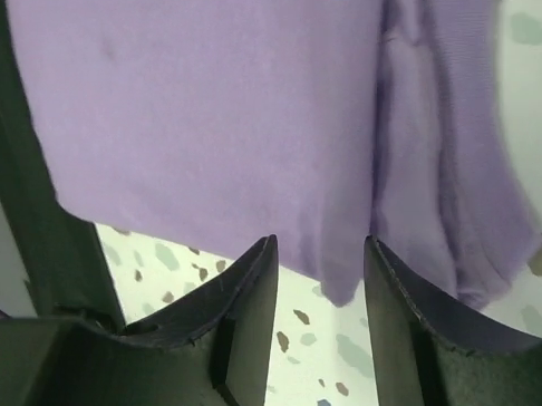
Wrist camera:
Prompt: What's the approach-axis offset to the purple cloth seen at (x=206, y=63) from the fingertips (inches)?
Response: 2.8 inches

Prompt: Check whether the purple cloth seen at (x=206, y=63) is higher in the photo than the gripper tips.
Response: Yes

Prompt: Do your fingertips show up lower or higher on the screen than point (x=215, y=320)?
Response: Higher

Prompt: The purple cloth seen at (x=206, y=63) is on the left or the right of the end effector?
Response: Left

